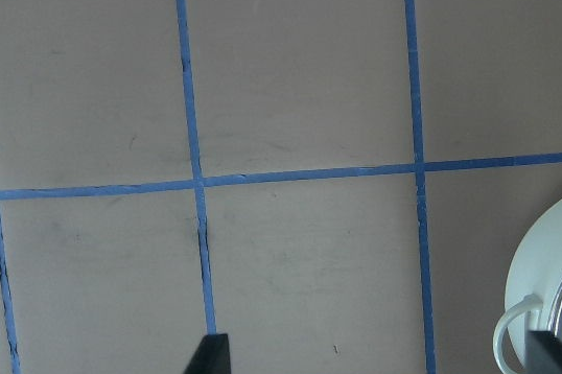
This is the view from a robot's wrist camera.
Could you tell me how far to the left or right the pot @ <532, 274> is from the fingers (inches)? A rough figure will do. 6 in right
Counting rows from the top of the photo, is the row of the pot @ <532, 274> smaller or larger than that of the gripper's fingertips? smaller
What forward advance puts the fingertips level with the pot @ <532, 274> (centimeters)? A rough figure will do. 26 cm
